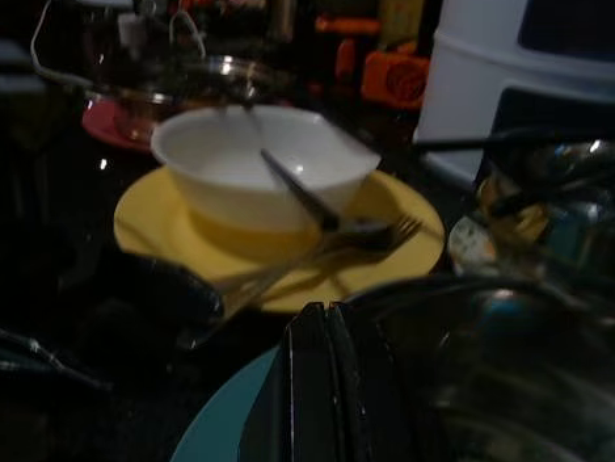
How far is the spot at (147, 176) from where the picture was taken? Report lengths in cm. 38.7
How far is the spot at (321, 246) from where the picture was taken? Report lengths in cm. 32.1
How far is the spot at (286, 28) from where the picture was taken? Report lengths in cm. 75.7
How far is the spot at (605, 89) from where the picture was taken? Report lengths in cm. 39.2
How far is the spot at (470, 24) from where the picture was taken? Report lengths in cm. 42.7
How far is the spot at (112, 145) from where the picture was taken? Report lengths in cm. 48.5
